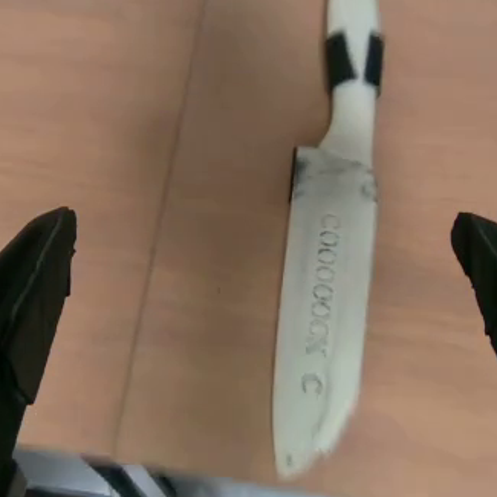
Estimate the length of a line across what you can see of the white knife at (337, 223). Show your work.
Actual size ≈ 4.5 cm
Endpoints: (290, 218), (375, 227)
Apparent size = √((375 - 290)² + (227 - 218)²) = 85 px
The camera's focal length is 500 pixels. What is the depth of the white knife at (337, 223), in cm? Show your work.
Depth = focal length × actual size / apparent size = 500 × 4.5 / 85 = 26.5 cm
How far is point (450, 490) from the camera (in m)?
0.242
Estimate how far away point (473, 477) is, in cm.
24.3
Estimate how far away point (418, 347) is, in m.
0.257
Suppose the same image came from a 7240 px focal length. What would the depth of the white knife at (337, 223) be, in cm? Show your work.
Depth = focal length × actual size / apparent size = 7240 × 4.5 / 85 = 383.3 cm
